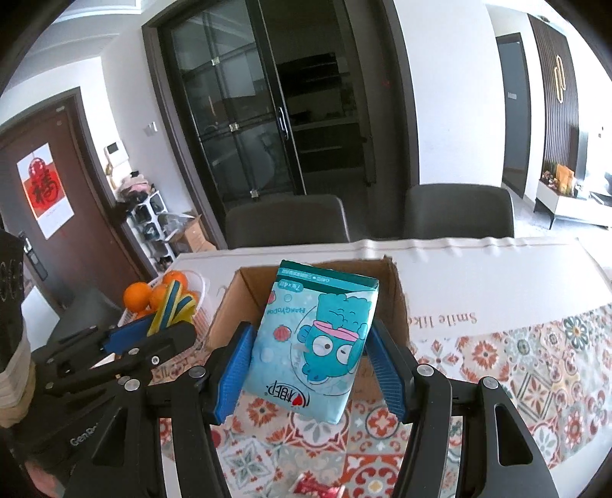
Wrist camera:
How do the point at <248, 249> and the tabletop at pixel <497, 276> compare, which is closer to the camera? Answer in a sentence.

In this photo, of the point at <248, 249> and the tabletop at pixel <497, 276>, the one closer to the camera is the tabletop at pixel <497, 276>.

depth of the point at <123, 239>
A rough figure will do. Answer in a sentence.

Along the camera's viewing axis, the point at <123, 239> is 154 cm out.

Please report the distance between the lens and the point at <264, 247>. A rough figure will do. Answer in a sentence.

The point at <264, 247> is at a depth of 69 cm.

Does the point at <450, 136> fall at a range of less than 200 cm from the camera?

yes

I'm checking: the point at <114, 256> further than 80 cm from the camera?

yes

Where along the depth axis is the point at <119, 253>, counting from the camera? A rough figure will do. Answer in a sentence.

Measured from the camera, the point at <119, 253> is 156 cm away.

